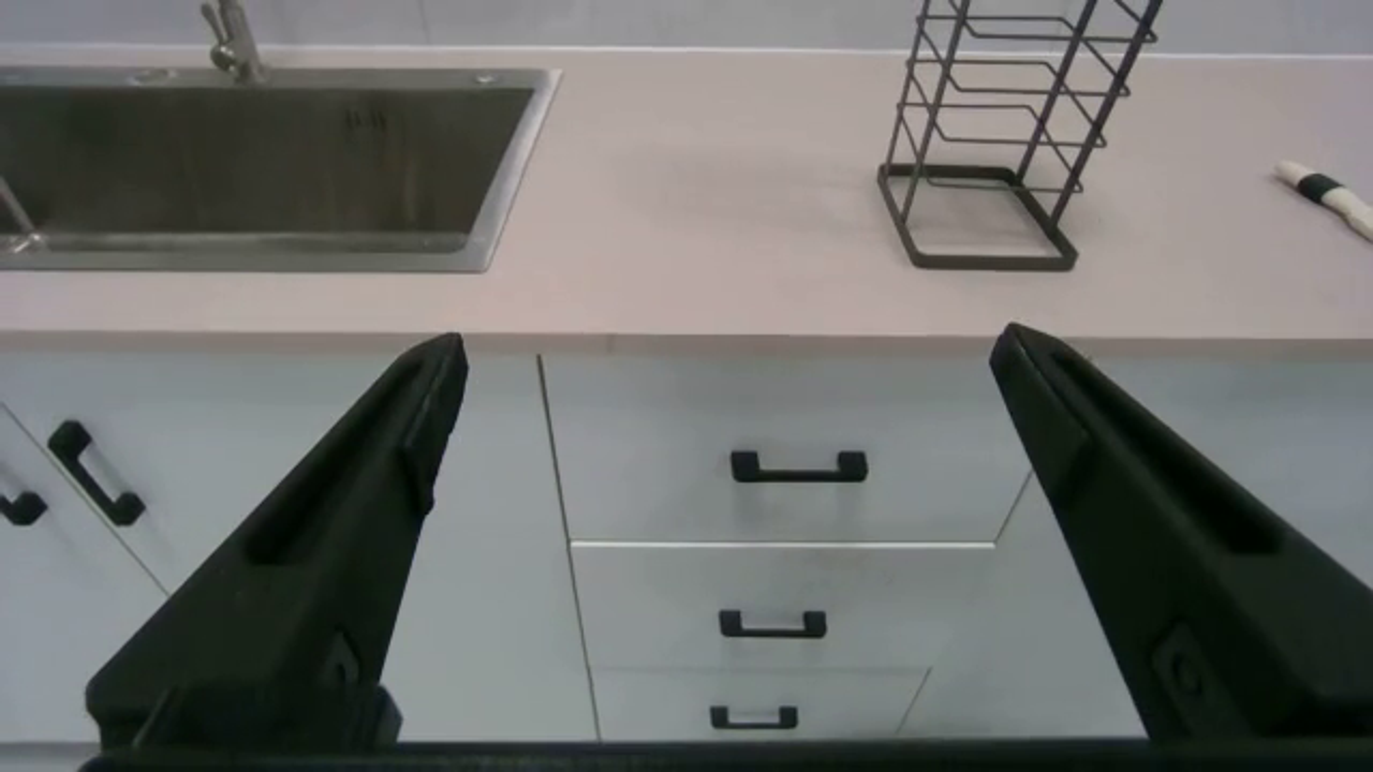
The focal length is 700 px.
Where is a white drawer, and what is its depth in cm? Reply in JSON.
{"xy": [889, 592], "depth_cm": 64.5}
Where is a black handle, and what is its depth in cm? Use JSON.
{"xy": [69, 440], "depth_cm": 49.4}
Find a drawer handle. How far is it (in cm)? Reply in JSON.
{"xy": [812, 631], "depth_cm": 67.4}
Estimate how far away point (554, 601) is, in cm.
66.0
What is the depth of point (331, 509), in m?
0.090
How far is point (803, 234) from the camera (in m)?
0.506
